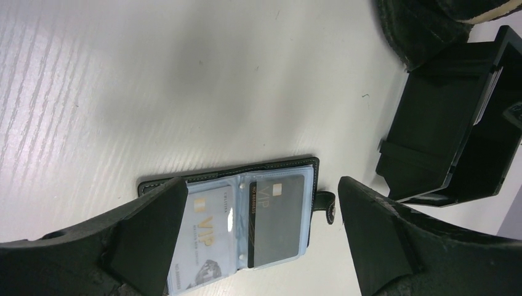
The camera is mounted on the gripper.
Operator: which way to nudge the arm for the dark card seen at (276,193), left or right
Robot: right
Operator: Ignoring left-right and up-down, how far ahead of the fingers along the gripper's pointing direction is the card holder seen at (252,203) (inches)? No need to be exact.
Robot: 1 inch
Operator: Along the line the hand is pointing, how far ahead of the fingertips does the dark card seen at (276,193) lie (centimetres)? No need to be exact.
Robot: 4 centimetres
